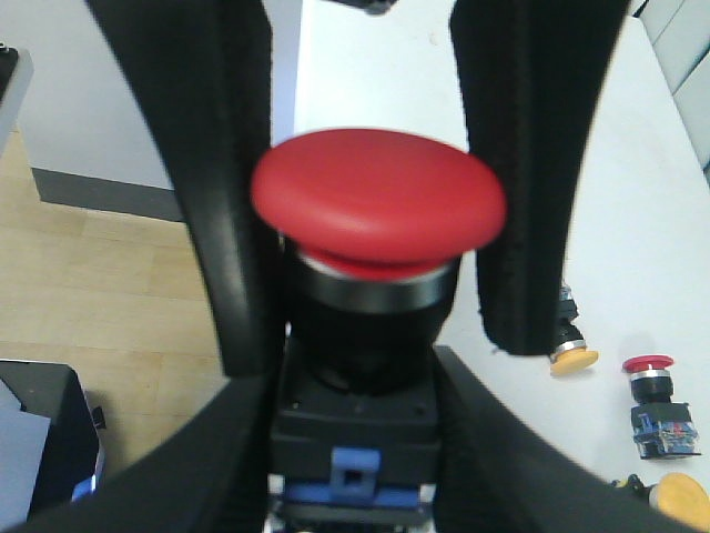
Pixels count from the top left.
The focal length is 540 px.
(1) How far off is the spot at (276,485) from whoever took this picture (centimetres)? Spell it out.
Solution: Eight centimetres.
(2) Work out how far the spot at (389,430) is from the camera's viewpoint. (in centimetres) Spell it out.
Solution: Nine centimetres.
(3) So how far away from us is the spot at (473,393) in this picture (centimetres)? Spell it out.
Solution: Nine centimetres.
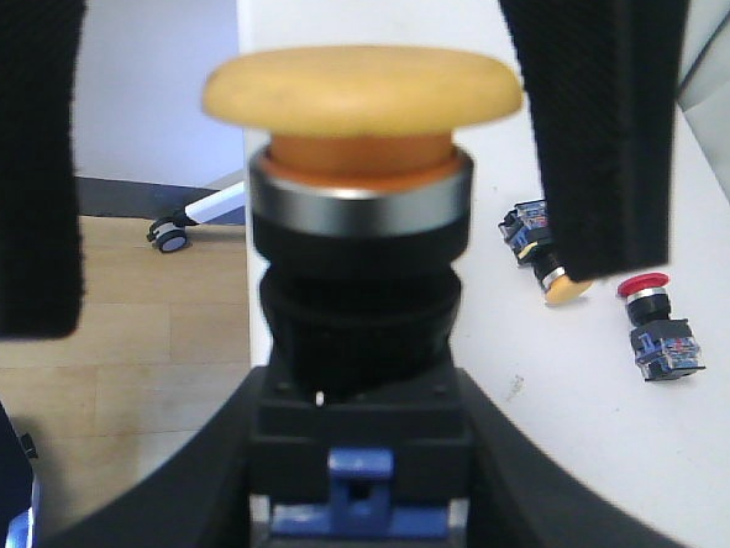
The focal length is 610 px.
(4) How far off is the spot at (67,488) from whoever took this picture (centimetres)? Spell it out.
Solution: Ninety centimetres.
(5) Work out how far the spot at (366,535) is from the camera's viewpoint. (in centimetres) Spell it out.
Solution: Nine centimetres.
(6) So how far away from us is the spot at (360,228) in this picture (centimetres)? Spell it out.
Solution: Eight centimetres.
